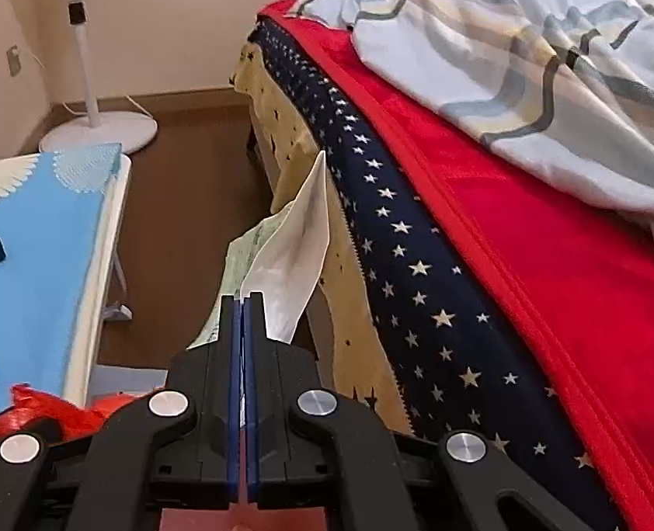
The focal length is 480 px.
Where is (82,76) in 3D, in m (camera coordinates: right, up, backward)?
(-0.734, 0.568, -1.230)

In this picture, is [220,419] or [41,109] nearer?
[220,419]

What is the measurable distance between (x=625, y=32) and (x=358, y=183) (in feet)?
1.117

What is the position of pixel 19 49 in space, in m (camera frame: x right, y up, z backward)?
(-0.921, 0.642, -1.115)

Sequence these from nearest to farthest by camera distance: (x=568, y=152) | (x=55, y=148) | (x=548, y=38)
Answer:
(x=568, y=152), (x=548, y=38), (x=55, y=148)

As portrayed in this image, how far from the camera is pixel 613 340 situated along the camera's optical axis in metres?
0.210

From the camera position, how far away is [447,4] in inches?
20.25

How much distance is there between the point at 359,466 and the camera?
70 mm

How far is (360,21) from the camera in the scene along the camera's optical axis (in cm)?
54.4

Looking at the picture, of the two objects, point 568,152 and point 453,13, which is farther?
point 453,13

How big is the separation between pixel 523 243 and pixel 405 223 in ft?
0.273

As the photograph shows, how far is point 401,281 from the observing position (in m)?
0.302

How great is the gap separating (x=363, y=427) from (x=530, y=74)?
0.393 m

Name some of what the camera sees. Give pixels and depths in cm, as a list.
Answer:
- wrapper [286, 244]: 15.0 cm
- checked quilt [629, 74]: 30.3 cm

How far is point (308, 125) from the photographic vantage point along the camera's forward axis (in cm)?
54.6

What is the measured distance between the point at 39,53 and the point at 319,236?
64.31 inches

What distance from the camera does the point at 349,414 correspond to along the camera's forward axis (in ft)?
0.269

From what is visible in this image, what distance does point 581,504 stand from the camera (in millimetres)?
165
